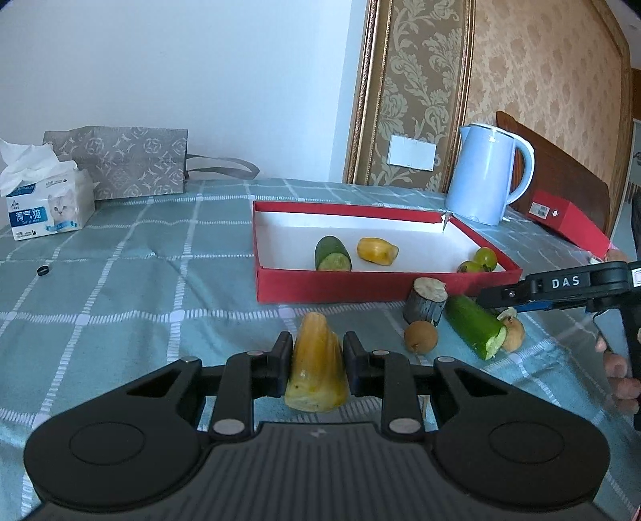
The depth of the spot at <321, 229> is 16.3 in.
From the camera, the spot at <214, 94> is more distant than the spot at <242, 376> by 22.7 in.
Relative to the camera, the spot at <119, 326> sits at a depth of 7.6 in.
In this image, the depth of the spot at <101, 235> is roughly 12.6 in.
